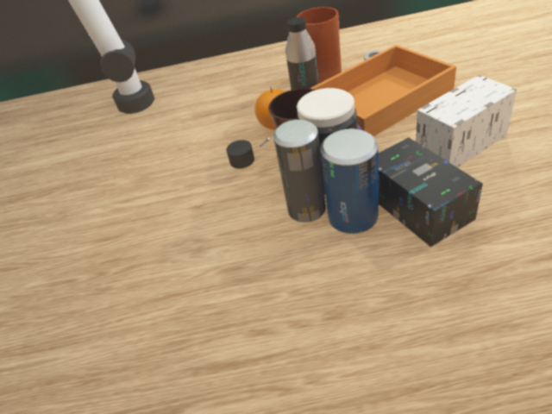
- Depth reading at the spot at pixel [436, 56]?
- 882 millimeters
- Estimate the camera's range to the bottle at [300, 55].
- 753 millimeters
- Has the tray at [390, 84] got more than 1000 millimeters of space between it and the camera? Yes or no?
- No
